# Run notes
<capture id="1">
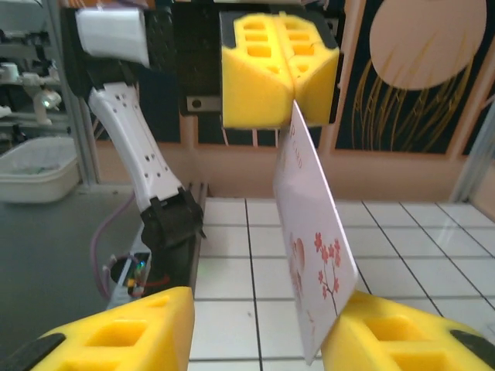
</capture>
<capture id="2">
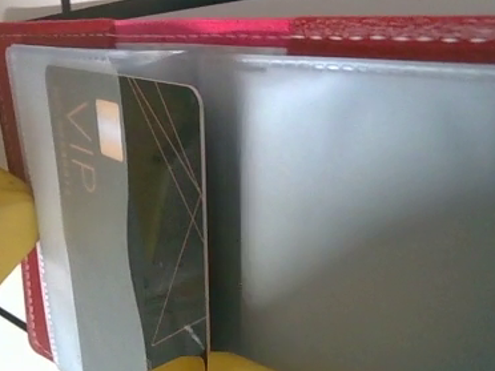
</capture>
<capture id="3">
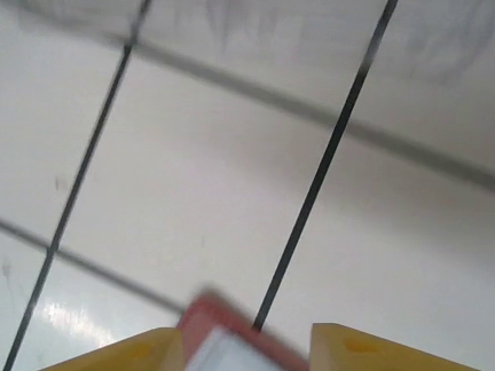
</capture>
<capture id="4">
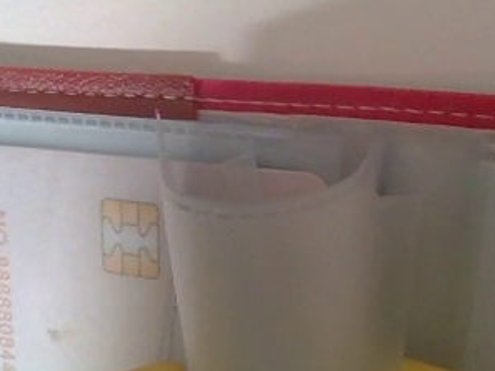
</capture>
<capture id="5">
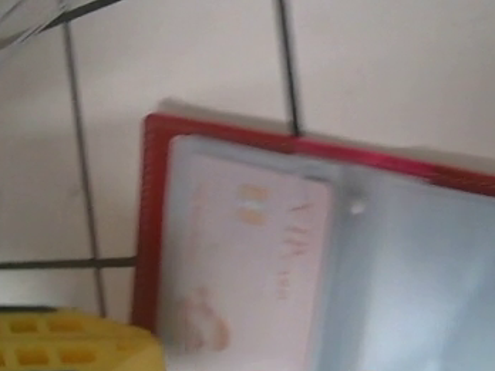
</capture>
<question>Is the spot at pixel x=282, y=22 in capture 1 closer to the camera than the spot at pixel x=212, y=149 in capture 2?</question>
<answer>nope</answer>
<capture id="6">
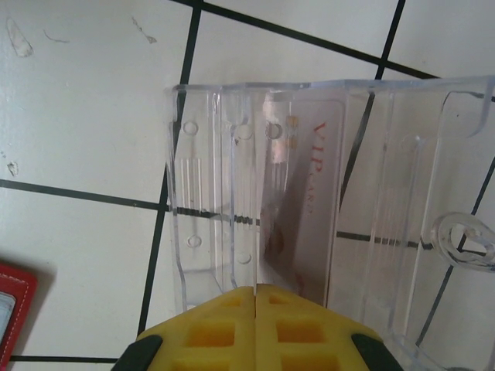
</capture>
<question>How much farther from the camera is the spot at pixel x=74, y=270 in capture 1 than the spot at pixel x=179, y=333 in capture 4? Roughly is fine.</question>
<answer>43 cm</answer>
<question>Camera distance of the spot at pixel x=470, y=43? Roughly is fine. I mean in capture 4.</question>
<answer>8 cm</answer>
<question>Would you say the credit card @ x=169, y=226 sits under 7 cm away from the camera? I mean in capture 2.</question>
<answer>nope</answer>
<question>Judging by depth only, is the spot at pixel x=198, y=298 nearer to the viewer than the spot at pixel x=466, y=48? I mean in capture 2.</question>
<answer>nope</answer>
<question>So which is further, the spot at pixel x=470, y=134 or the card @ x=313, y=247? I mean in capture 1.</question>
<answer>the spot at pixel x=470, y=134</answer>
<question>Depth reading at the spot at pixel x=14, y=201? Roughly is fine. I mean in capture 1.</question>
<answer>66 cm</answer>
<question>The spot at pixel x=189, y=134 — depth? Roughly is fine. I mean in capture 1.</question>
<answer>75 cm</answer>
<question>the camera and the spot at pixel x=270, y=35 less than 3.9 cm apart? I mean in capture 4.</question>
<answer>nope</answer>
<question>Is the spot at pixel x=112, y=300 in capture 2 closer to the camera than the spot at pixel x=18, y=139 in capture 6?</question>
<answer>yep</answer>
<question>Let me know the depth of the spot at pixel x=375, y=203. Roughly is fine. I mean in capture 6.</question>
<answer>18 cm</answer>
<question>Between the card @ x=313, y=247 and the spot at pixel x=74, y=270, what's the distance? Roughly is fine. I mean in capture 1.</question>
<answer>56 cm</answer>
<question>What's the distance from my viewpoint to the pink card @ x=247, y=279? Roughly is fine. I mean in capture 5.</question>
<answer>18 cm</answer>
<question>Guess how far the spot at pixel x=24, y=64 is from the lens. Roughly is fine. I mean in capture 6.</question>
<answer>13 cm</answer>
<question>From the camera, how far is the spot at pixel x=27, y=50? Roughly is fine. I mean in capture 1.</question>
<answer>75 cm</answer>
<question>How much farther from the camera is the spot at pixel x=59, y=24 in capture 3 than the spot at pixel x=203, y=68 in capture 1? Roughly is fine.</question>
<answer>3 cm</answer>
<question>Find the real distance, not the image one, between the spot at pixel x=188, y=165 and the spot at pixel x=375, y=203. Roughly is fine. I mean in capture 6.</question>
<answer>11 cm</answer>
